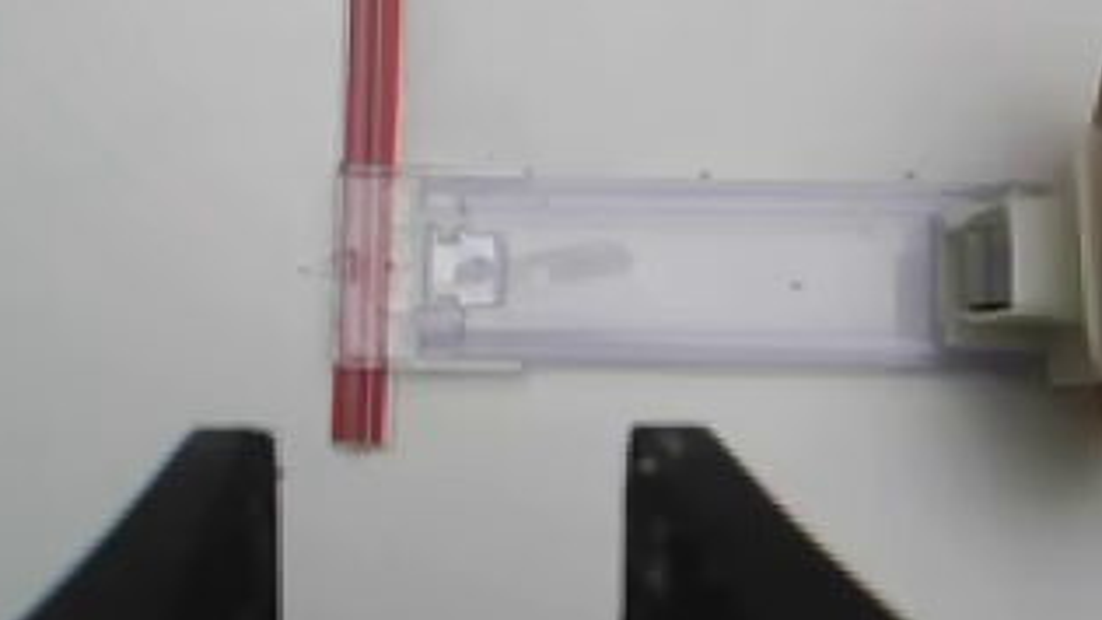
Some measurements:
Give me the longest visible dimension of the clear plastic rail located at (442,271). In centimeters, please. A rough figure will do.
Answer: about 11 centimetres
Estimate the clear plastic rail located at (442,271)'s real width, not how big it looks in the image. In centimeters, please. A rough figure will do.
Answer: about 3 centimetres
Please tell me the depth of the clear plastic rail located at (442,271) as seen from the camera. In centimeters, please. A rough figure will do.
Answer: about 33 centimetres
